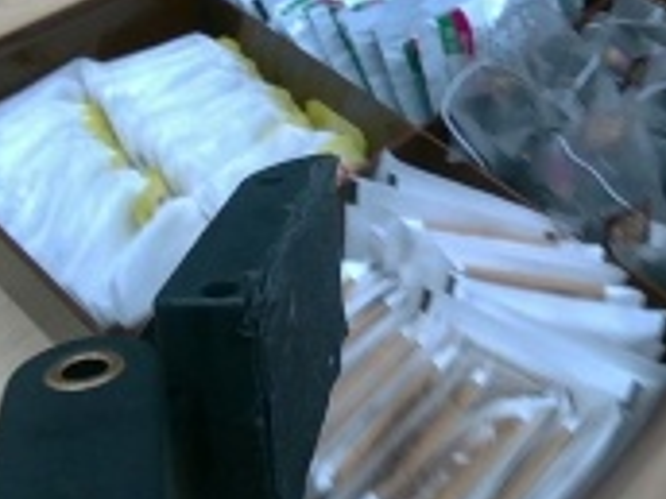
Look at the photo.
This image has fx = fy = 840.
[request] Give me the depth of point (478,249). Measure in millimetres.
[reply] 258 millimetres
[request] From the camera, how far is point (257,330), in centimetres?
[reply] 7.9 centimetres
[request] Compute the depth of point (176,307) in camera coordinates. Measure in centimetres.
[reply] 7.9 centimetres
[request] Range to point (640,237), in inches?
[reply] 9.9 inches
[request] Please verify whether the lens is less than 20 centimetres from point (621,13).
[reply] no
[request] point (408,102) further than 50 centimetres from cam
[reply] no
